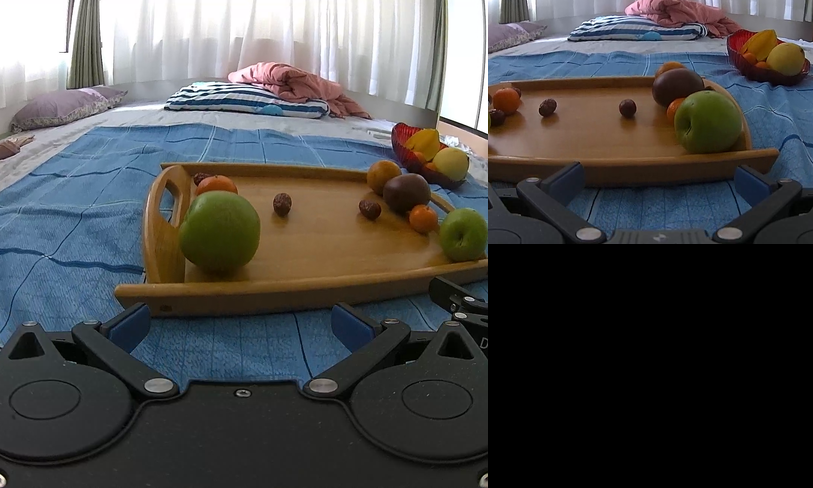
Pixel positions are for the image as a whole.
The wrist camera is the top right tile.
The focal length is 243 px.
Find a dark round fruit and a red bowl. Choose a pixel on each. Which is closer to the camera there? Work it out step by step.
Dark round fruit: at (678, 86), depth ≈ 28.7 cm
Red bowl: at (766, 74), depth ≈ 47.2 cm
Depths: 28.7 < 47.2
Closer: dark round fruit
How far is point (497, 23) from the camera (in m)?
1.43
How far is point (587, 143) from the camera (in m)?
0.24
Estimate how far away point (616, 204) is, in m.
0.17
